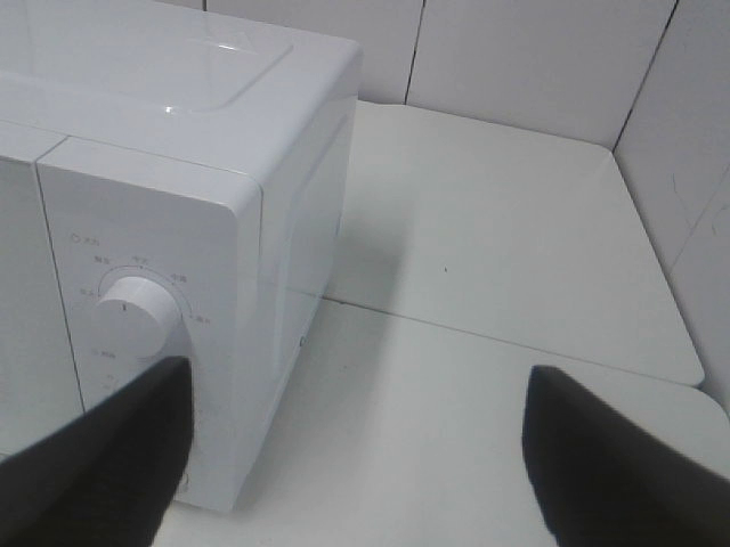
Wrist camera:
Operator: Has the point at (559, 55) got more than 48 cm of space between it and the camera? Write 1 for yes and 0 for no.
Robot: 1
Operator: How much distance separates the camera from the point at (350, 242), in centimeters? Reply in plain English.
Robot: The point at (350, 242) appears at a camera distance of 65.2 cm.
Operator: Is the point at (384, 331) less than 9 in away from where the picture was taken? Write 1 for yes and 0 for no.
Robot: 0
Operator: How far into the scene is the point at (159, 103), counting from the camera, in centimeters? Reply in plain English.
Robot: The estimated depth of the point at (159, 103) from the camera is 32.1 cm.
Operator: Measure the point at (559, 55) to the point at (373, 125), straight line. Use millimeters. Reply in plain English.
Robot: The vector from the point at (559, 55) to the point at (373, 125) has a length of 295 mm.
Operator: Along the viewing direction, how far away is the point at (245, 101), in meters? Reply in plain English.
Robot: The distance from the camera to the point at (245, 101) is 0.339 m.
